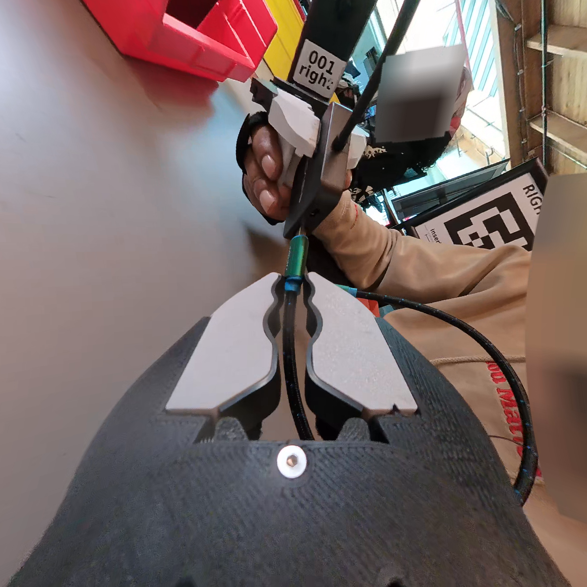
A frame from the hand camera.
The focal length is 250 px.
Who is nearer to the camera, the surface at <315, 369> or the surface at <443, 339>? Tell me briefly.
Closer: the surface at <315, 369>
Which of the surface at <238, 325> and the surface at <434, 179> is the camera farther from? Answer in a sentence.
That would be the surface at <434, 179>.
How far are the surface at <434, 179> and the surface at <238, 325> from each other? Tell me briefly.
roughly 579.5 cm
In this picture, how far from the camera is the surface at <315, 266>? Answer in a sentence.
I'd estimate 36.5 cm.
